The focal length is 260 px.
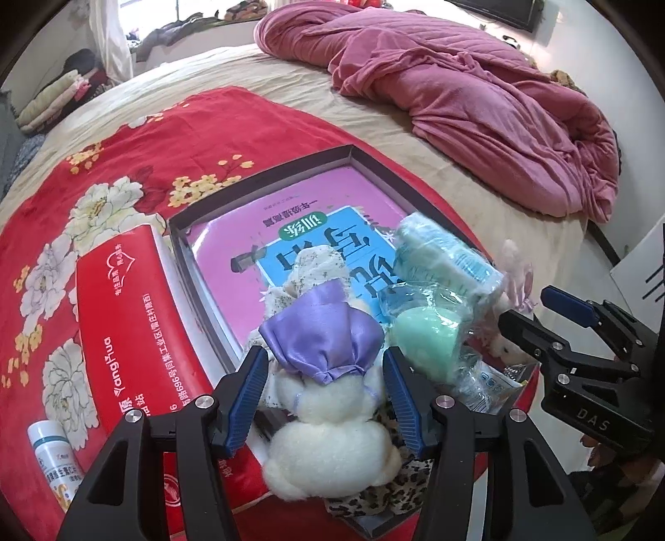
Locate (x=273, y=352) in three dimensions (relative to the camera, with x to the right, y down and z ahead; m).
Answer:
(-0.025, 0.031, 0.113)

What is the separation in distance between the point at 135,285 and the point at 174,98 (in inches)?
27.28

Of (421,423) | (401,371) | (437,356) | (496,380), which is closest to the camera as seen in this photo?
(421,423)

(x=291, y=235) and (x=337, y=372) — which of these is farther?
(x=291, y=235)

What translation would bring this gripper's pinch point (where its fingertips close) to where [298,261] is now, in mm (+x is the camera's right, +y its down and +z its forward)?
(-21, -52, 51)

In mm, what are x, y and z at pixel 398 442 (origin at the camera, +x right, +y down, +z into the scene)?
(36, 79, 108)

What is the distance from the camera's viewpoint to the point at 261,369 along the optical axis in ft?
0.347

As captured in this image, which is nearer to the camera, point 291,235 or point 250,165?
point 291,235

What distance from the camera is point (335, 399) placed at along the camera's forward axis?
101mm

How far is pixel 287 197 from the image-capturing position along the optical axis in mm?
256

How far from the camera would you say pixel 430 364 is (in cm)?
12.5

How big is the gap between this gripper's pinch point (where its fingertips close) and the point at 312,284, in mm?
50

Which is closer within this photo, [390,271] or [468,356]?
[468,356]

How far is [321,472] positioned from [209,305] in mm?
156

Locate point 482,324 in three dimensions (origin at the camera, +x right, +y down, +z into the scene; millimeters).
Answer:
(118, 30, 170)

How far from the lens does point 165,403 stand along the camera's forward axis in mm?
88

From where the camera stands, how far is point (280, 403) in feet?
0.383

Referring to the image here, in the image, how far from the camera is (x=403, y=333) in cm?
13.7

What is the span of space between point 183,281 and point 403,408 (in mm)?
169

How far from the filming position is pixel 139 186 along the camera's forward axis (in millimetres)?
269

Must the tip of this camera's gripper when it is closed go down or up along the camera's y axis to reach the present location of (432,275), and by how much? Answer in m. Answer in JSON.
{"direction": "up", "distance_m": 0.040}

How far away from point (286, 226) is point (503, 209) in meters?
0.311

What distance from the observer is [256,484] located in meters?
0.080

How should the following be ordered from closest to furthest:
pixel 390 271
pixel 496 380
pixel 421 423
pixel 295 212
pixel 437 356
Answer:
pixel 421 423 < pixel 437 356 < pixel 496 380 < pixel 390 271 < pixel 295 212

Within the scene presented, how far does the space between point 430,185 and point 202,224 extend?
0.906 feet

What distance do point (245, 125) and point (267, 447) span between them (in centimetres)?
43.3

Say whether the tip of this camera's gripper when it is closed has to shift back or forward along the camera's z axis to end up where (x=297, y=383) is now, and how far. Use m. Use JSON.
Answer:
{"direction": "back", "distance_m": 0.020}
